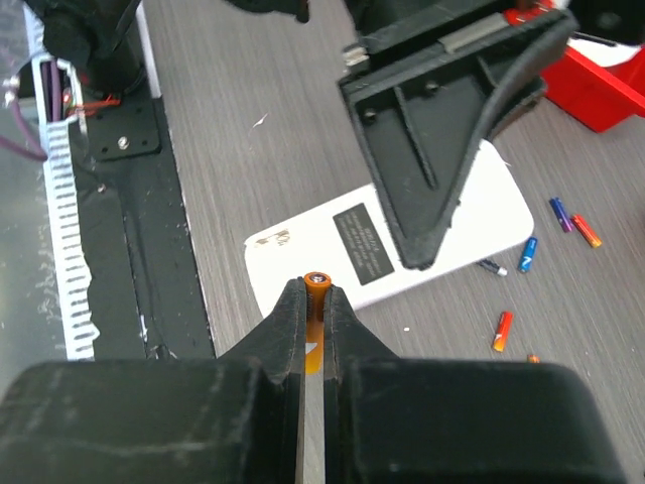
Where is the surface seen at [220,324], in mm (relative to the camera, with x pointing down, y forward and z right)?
(80, 383, -101)

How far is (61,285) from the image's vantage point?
1.218 feet

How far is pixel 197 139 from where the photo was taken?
43.0cm

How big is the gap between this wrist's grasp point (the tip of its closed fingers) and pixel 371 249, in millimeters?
45

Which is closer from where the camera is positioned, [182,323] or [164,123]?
[182,323]

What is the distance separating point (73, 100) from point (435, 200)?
0.425 m

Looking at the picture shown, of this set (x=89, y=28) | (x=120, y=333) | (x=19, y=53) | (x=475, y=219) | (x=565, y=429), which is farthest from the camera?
(x=19, y=53)

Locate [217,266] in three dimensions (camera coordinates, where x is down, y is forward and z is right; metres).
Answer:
(0.025, 0.397, -0.108)

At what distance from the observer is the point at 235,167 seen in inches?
16.83

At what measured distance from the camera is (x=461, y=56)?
165mm

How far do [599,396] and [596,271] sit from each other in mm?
137

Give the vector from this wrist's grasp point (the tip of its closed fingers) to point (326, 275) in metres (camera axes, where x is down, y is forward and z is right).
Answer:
(-0.006, -0.005, 0.003)

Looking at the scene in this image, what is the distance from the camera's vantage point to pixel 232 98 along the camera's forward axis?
0.449 meters

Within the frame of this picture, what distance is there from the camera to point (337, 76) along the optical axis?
0.475m

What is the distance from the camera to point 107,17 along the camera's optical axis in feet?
1.053

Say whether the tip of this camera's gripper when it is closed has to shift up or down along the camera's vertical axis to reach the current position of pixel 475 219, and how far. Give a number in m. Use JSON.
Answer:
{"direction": "up", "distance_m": 0.028}

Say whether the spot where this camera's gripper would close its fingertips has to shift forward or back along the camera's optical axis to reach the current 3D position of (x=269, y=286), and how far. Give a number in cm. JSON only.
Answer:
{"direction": "forward", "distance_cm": 4.1}

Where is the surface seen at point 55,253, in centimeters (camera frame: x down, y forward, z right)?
(1.2, 37.8, -26.0)

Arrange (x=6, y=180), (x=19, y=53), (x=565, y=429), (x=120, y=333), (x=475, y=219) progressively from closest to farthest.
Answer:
(x=565, y=429), (x=475, y=219), (x=120, y=333), (x=6, y=180), (x=19, y=53)

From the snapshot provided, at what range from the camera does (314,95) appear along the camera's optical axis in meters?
0.464

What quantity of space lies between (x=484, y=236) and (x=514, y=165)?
35.4 cm

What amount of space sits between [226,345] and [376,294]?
244 millimetres

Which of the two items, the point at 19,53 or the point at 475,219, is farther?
the point at 19,53

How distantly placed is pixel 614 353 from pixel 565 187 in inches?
7.73

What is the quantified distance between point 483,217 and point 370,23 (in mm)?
115

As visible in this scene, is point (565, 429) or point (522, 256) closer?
point (565, 429)

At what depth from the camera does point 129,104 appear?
42.3 cm
